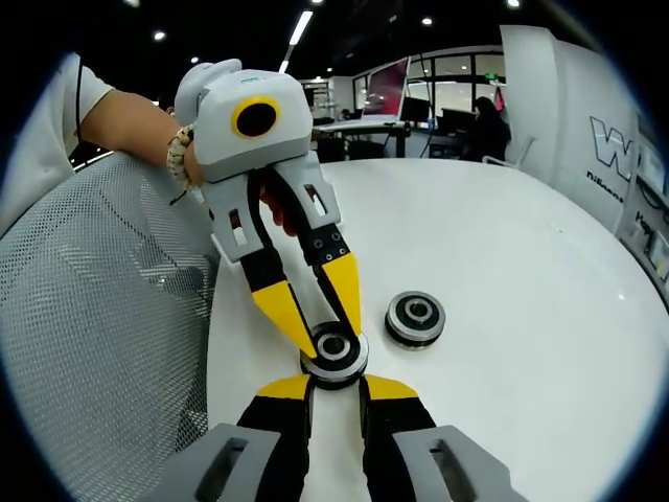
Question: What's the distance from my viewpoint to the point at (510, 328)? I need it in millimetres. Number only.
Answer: 137

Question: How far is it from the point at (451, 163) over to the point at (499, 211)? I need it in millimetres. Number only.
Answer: 340

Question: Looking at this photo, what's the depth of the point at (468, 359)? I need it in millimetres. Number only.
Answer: 126

